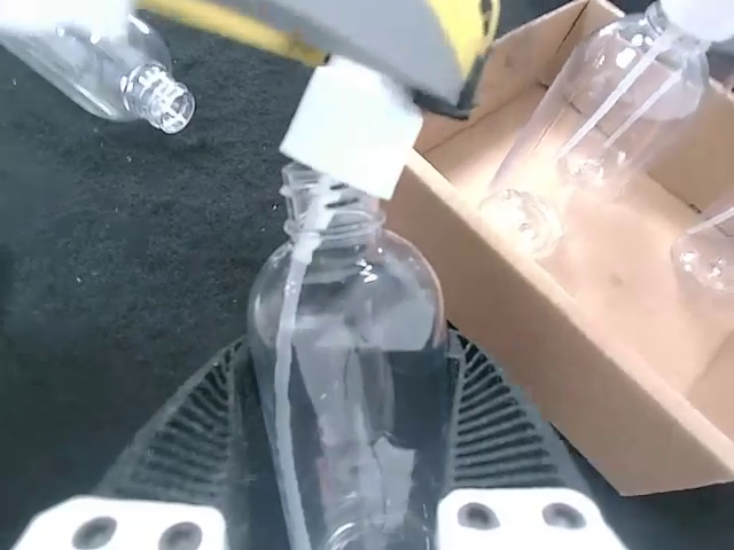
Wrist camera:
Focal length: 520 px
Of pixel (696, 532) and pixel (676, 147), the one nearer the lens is pixel (696, 532).
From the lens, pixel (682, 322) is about 22cm away.
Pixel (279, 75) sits 24cm from the camera.
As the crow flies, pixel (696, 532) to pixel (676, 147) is 16cm.
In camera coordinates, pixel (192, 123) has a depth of 22cm.
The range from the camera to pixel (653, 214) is 24cm.
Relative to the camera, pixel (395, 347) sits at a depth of 11cm.
